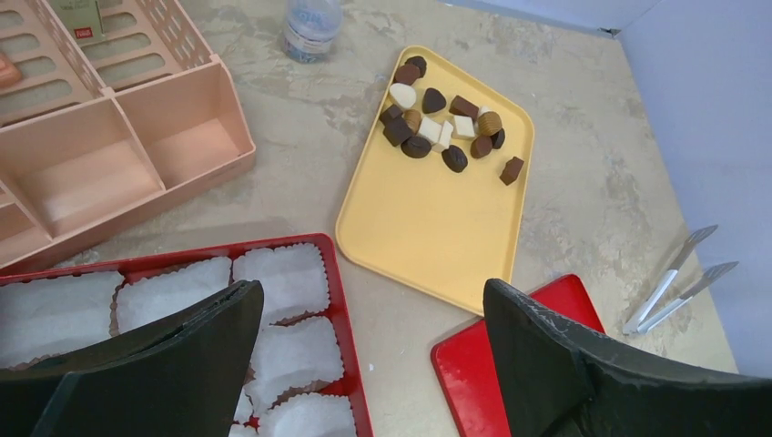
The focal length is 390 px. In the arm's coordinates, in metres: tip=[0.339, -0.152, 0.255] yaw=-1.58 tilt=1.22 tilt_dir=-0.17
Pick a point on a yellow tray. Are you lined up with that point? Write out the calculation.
Yellow tray: pixel (427, 227)
Where the gripper would land if lowered vertically: (278, 331)
Error right in the image ≈ 0.156 m
Error up in the image ≈ 0.123 m
Image right, in the arm's axes = (cos(yaw), sin(yaw)) = (cos(-1.58), sin(-1.58)) = (-0.009, -1.000)
Image up, in the arm's axes = (-sin(yaw), cos(yaw)) = (1.000, -0.009)
Move = error right · image right + error up · image up = 0.156 · (-0.009, -1.000) + 0.123 · (1.000, -0.009) = (0.122, -0.157) m
New position = tip + move = (0.339, -0.152) + (0.122, -0.157) = (0.461, -0.309) m
Length of the move = √(0.122² + (-0.157)²) = 0.199 m
Lined up (within 0.02 m)? 0.199 ≥ 0.02, so no
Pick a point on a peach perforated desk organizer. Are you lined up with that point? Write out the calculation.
Peach perforated desk organizer: pixel (121, 145)
Where the gripper would land if lowered vertically: (278, 331)
Error right in the image ≈ -0.144 m
Error up in the image ≈ 0.141 m
Image right, in the arm's axes = (cos(yaw), sin(yaw)) = (cos(-1.58), sin(-1.58)) = (-0.009, -1.000)
Image up, in the arm's axes = (-sin(yaw), cos(yaw)) = (1.000, -0.009)
Move = error right · image right + error up · image up = -0.144 · (-0.009, -1.000) + 0.141 · (1.000, -0.009) = (0.142, 0.143) m
New position = tip + move = (0.339, -0.152) + (0.142, 0.143) = (0.481, -0.009) m
Length of the move = √(0.142² + 0.143²) = 0.202 m
Lined up (within 0.02 m)? 0.202 ≥ 0.02, so no
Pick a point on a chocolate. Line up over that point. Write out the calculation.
Chocolate: pixel (435, 102)
Where the gripper would land if lowered vertically: (278, 331)
Error right in the image ≈ 0.158 m
Error up in the image ≈ 0.280 m
Image right, in the arm's axes = (cos(yaw), sin(yaw)) = (cos(-1.58), sin(-1.58)) = (-0.009, -1.000)
Image up, in the arm's axes = (-sin(yaw), cos(yaw)) = (1.000, -0.009)
Move = error right · image right + error up · image up = 0.158 · (-0.009, -1.000) + 0.280 · (1.000, -0.009) = (0.279, -0.161) m
New position = tip + move = (0.339, -0.152) + (0.279, -0.161) = (0.618, -0.313) m
Length of the move = √(0.279² + (-0.161)²) = 0.322 m
Lined up to begin with (within 0.02 m)? 0.322 ≥ 0.02, so no
